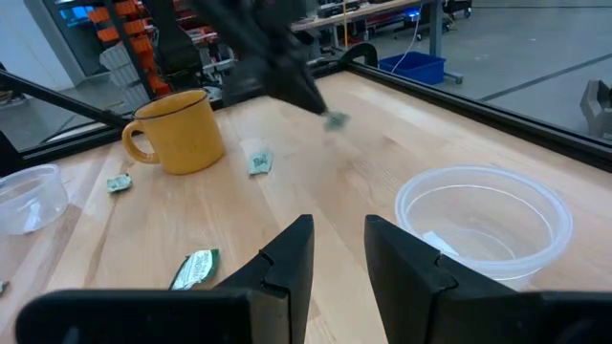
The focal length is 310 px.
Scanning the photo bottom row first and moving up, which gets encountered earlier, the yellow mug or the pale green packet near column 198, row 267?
The pale green packet.
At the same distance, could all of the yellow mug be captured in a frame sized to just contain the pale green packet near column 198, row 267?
No.
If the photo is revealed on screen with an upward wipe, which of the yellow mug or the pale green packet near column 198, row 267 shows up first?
The pale green packet.
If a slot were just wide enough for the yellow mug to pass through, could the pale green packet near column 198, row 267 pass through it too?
Yes.
